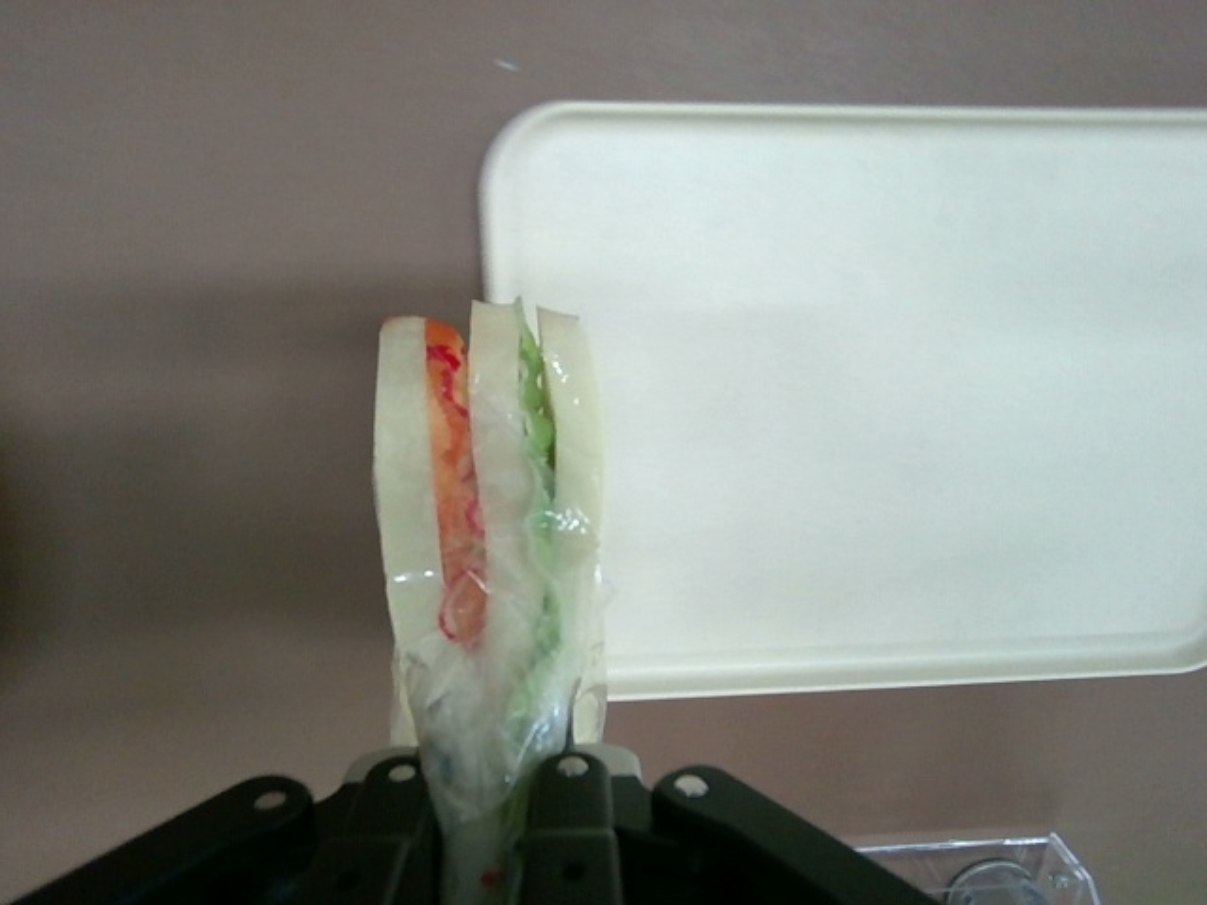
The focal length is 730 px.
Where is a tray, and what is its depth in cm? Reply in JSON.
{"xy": [887, 378], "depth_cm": 32.9}
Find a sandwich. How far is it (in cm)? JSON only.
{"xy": [493, 511], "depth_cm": 14.4}
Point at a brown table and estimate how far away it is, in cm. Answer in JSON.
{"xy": [210, 283], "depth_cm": 29.6}
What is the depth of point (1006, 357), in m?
0.330
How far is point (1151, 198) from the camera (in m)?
0.312
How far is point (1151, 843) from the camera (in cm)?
43.7
